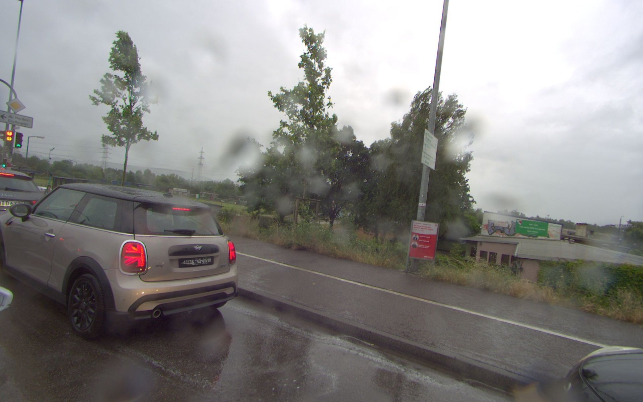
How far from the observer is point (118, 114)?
55.0 ft

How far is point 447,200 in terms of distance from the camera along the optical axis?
3608cm

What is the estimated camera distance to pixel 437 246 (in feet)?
26.2

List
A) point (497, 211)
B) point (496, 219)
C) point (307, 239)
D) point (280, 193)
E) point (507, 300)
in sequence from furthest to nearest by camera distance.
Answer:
point (497, 211) → point (496, 219) → point (280, 193) → point (307, 239) → point (507, 300)

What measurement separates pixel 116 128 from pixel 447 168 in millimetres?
28197

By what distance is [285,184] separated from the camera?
5217cm

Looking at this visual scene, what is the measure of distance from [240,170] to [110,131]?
27166 mm

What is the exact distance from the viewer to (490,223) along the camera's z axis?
5136cm

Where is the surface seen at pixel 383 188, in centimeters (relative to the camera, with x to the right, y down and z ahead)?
(688, -233, 3763)

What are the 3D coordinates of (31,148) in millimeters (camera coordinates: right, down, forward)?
(-16634, -3348, 18867)

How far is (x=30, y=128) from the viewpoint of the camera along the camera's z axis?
18793 mm

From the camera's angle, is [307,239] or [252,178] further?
[252,178]

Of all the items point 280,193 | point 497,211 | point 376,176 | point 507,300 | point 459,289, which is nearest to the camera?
point 507,300

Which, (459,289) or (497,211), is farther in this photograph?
(497,211)

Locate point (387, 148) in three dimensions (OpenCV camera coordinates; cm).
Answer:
(646, -591, 3289)

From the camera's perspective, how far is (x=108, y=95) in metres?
16.5

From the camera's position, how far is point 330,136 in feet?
35.3

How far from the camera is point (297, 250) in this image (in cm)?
936

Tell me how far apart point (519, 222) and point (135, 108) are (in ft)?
167

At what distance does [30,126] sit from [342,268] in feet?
69.7

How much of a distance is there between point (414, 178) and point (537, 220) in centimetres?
2774

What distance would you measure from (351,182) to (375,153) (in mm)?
5453

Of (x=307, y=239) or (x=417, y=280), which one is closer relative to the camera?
(x=417, y=280)
